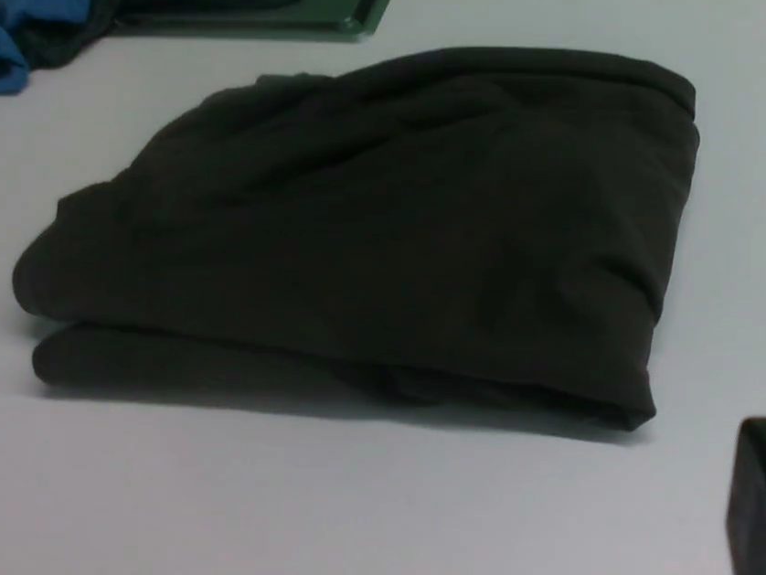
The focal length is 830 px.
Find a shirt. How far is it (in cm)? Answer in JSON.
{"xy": [398, 228], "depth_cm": 39.4}
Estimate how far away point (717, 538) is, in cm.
33.0
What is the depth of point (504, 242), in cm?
38.2
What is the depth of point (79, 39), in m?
0.59
